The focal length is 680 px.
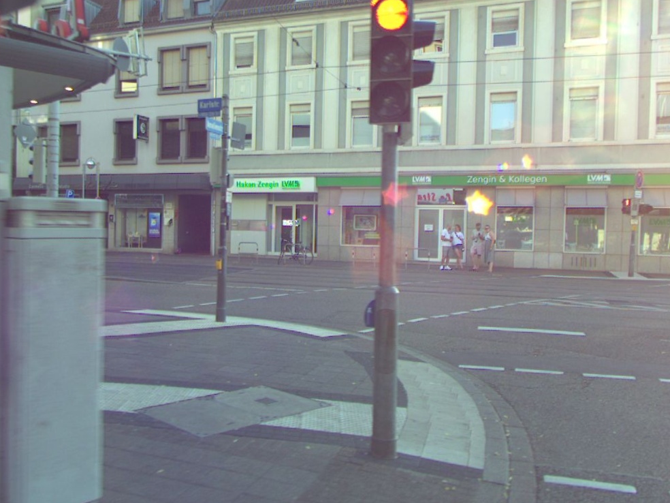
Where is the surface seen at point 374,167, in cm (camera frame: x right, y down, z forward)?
(158, -358, 3075)

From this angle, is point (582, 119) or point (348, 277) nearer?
point (348, 277)

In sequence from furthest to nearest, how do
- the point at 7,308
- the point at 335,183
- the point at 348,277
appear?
1. the point at 335,183
2. the point at 348,277
3. the point at 7,308

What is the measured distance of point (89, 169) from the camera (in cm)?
3443

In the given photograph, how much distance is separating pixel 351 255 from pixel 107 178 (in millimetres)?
12633

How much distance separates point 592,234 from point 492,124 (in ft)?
18.5

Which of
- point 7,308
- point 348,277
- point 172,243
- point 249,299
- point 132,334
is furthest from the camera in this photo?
point 172,243

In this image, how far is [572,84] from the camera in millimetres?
28859

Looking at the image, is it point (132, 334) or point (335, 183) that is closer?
point (132, 334)

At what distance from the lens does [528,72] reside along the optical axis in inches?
1149

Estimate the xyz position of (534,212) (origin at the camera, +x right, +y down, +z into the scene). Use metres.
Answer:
(7.82, -1.50, 29.34)

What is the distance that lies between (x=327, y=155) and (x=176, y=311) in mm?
20274

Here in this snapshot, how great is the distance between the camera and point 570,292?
1680cm

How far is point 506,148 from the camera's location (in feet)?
96.8

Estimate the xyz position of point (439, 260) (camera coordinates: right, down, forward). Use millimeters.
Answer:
(4253, 332, 30207)

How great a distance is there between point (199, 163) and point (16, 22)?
31754 mm

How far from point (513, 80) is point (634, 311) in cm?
1775

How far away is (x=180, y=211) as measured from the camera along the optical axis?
1333 inches

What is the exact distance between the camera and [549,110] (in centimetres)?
2902

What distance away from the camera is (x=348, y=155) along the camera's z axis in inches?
1222

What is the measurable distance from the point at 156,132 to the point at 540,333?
2658 cm

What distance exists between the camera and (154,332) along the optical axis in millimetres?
9157

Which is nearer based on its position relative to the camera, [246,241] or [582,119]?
[582,119]
